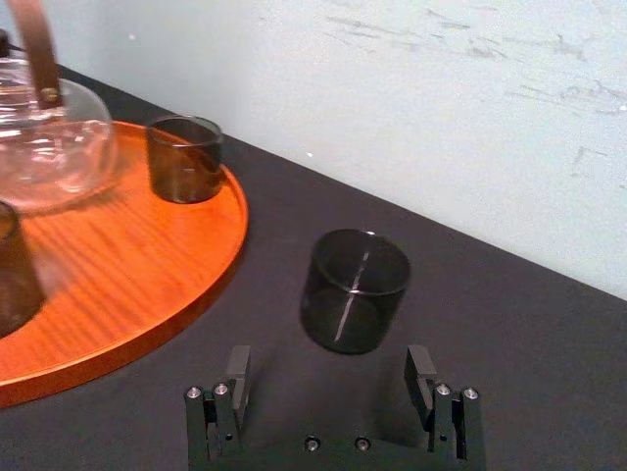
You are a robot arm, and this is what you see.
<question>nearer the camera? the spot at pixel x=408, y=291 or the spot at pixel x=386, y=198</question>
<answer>The spot at pixel x=408, y=291.</answer>
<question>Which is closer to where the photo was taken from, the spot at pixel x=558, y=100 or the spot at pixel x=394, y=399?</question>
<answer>The spot at pixel x=394, y=399.</answer>
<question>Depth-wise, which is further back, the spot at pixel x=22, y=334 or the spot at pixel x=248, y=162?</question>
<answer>The spot at pixel x=248, y=162.</answer>
